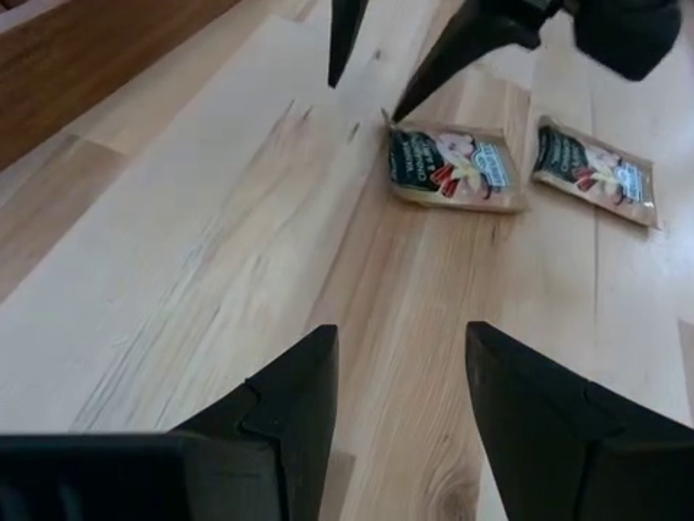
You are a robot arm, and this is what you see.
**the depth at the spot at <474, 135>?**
Roughly 0.267 meters.

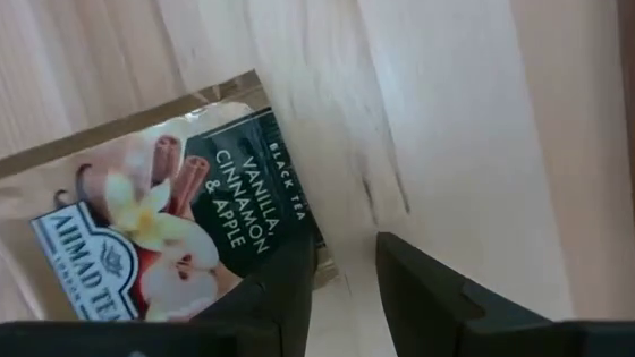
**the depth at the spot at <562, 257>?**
Roughly 0.100 meters.

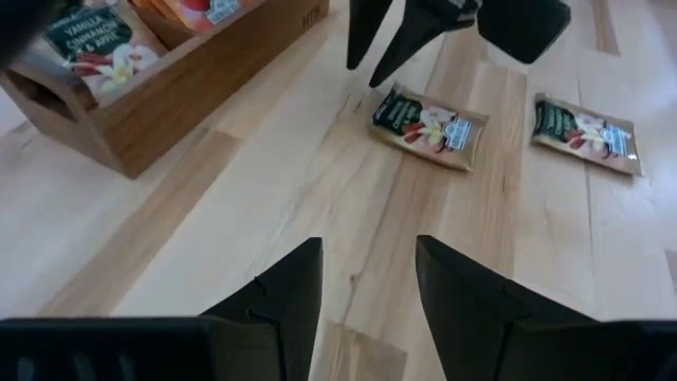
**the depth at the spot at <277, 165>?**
Roughly 0.213 meters.

